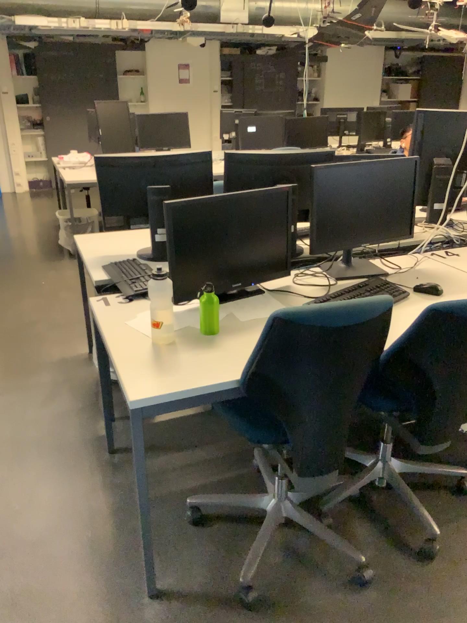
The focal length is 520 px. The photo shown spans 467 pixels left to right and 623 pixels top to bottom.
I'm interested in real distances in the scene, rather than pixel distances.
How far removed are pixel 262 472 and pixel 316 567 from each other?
0.37 meters

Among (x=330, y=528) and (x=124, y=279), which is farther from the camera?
(x=124, y=279)

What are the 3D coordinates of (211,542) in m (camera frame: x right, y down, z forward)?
(-0.07, 0.84, 1.83)

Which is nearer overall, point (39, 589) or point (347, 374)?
point (347, 374)

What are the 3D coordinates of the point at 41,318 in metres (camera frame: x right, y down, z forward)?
(-1.34, 0.10, 3.63)

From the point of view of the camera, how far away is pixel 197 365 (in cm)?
154

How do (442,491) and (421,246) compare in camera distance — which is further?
(421,246)

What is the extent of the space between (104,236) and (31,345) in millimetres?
961

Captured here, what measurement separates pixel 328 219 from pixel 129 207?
95 centimetres

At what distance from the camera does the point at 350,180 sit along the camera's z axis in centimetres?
216

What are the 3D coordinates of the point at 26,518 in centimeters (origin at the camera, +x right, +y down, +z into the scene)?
(-77, 80, 194)

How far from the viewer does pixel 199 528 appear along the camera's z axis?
6.20 ft

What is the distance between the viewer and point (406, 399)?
1.73 m

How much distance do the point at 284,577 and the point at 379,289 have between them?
1.14m

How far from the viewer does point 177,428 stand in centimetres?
243

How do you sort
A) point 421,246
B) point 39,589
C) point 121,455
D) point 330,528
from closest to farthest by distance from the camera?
point 39,589, point 330,528, point 121,455, point 421,246

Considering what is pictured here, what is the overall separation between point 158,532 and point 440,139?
251 centimetres

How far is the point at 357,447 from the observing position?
2266 millimetres

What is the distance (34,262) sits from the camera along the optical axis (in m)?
4.78

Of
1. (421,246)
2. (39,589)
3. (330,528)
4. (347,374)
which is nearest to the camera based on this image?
(347,374)

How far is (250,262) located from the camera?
2.06 m

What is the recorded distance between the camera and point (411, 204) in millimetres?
2348

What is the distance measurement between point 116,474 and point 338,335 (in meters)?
1.29
